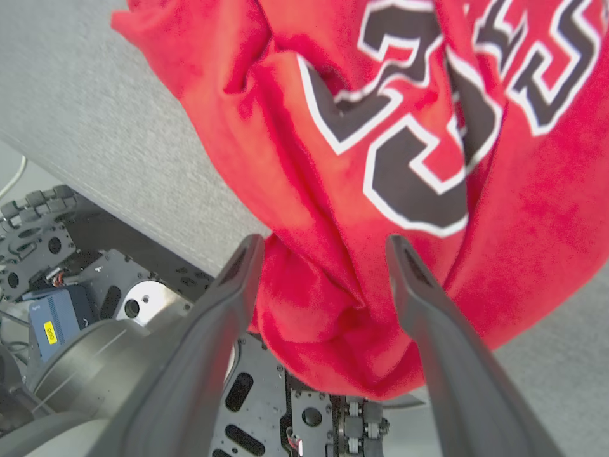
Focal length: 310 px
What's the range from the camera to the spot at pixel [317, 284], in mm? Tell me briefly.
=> From the lens, the spot at pixel [317, 284] is about 145 millimeters away.
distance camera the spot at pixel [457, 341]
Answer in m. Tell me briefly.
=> The distance from the camera to the spot at pixel [457, 341] is 0.066 meters.
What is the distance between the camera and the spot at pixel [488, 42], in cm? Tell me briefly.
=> Relative to the camera, the spot at pixel [488, 42] sits at a depth of 11.3 centimeters.
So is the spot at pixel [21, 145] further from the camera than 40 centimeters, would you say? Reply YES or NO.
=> NO.
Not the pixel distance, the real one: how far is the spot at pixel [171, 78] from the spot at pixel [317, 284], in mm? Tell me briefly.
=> distance from the spot at pixel [171, 78] to the spot at pixel [317, 284] is roughly 120 millimeters
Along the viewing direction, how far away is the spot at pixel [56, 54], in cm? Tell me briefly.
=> The spot at pixel [56, 54] sits 16.8 centimeters from the camera.
